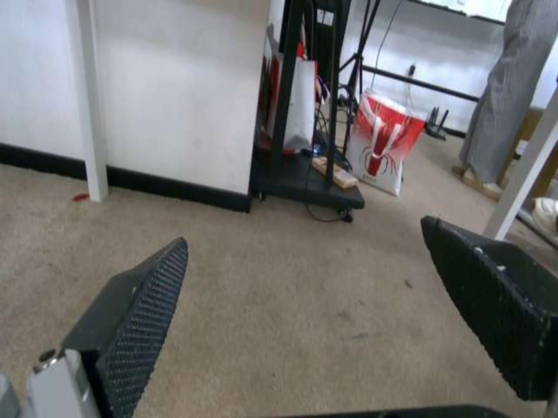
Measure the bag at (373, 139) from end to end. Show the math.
Real size ~ 25.8 cm
Edge pixels: (351, 131), (408, 152)
Size in the image = sqrt((408 - 351)**2 + (152 - 131)**2) = 61 px
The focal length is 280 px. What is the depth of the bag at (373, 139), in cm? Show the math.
Depth = focal length * real size / size in the image = 280 * 25.8 / 61 = 118.4 cm
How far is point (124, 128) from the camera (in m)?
0.80
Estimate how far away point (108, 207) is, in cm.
78.3
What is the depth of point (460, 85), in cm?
278.6
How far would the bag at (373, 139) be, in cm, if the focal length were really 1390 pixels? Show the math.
Depth = focal length * real size / size in the image = 1390 * 25.8 / 61 = 587.9 cm
